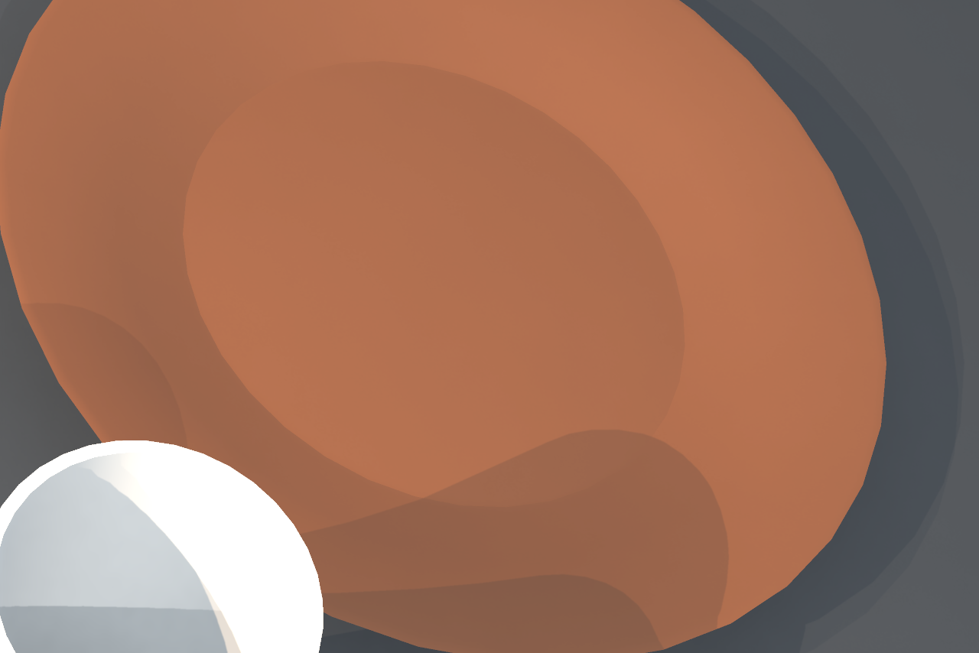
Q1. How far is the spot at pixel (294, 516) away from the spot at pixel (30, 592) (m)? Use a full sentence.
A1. As the crow flies, the spot at pixel (294, 516) to the spot at pixel (30, 592) is 0.100 m.

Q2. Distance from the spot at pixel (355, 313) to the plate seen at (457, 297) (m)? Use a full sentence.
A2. The 3D distance between the plate seen at (457, 297) and the spot at pixel (355, 313) comes to 0.033 m.

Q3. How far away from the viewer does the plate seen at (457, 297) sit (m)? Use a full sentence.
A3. The camera is separated from the plate seen at (457, 297) by 0.719 m.

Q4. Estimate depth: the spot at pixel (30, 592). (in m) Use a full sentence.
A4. The range from the camera to the spot at pixel (30, 592) is 0.563 m.

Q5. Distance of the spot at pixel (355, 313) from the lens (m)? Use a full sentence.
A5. The camera sees the spot at pixel (355, 313) at a depth of 0.703 m.

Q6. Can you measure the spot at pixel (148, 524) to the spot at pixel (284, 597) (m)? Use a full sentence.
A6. The segment joining the spot at pixel (148, 524) and the spot at pixel (284, 597) has a length of 0.037 m.

